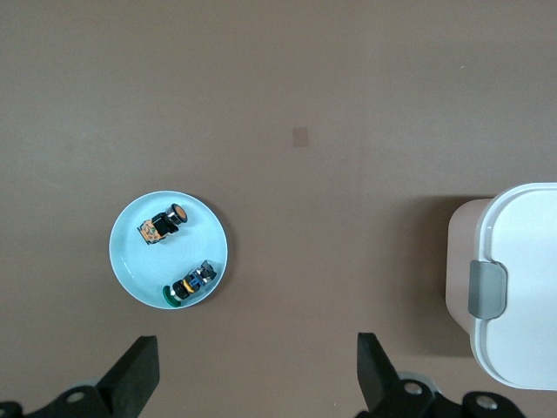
Are the jaws nearer the white box at x=522, y=261 or the light blue plate at x=130, y=261? The white box
How far away from the fingertips is the blue-bodied switch at x=192, y=284? Roughly 363mm
How far is the orange switch at x=164, y=224 in front of your fingers, counting only the direction they point? Roughly 342mm
Robot, how far up or down in your own frame do you need to shift to line up with the orange switch at x=164, y=224? Up: 15mm
Would a move to the left bring the gripper in line with the orange switch at x=164, y=224? (Y/N) Y
